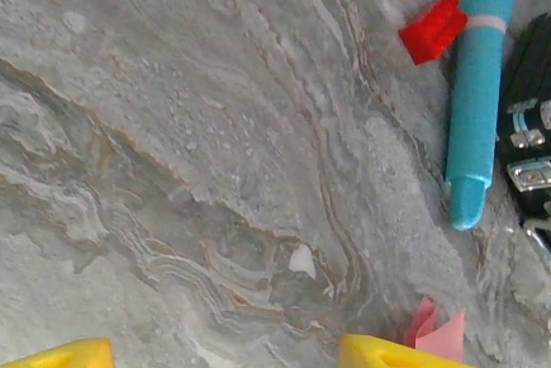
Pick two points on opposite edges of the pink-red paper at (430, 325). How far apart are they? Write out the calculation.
True size ≈ 3.5 cm
Edge pixels: (412, 320), (463, 336)
Apparent size = √((463 − 412)² + (336 − 320)²) = 53 px
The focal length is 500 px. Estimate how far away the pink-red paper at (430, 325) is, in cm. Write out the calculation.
Depth = focal length × true size ÷ apparent size = 500 × 3.5 ÷ 53 = 33.0 cm
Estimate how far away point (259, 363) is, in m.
0.26
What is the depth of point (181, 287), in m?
0.24
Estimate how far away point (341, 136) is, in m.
0.33
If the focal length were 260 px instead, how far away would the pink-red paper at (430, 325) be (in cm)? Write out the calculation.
Depth = focal length × true size ÷ apparent size = 260 × 3.5 ÷ 53 = 17.2 cm
